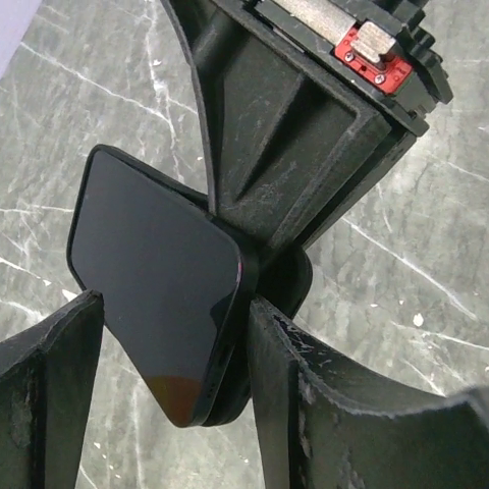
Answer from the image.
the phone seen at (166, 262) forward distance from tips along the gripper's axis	24 millimetres
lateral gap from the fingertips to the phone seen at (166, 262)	left by 4 millimetres
